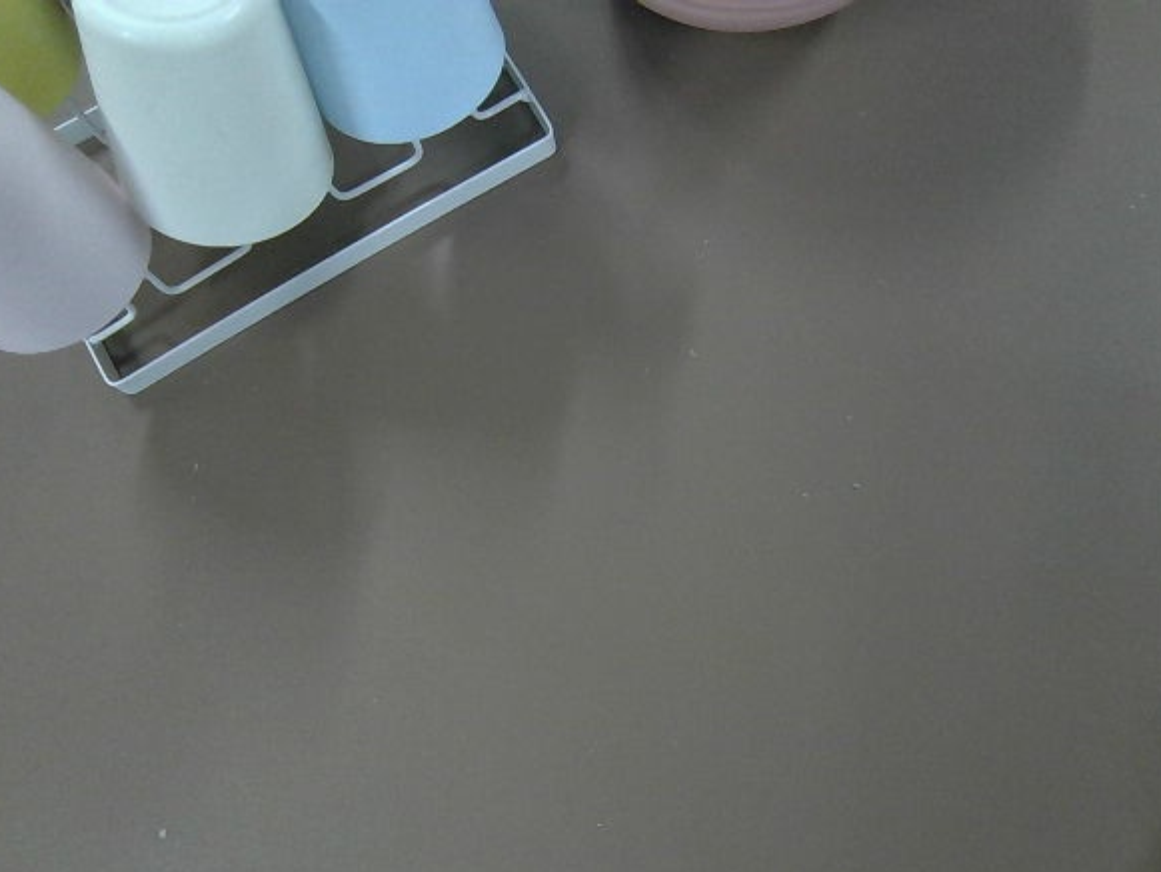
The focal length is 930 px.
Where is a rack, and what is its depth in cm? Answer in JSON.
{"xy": [202, 295], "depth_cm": 42.4}
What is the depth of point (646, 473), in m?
0.399
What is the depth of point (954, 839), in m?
0.364
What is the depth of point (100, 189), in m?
0.322
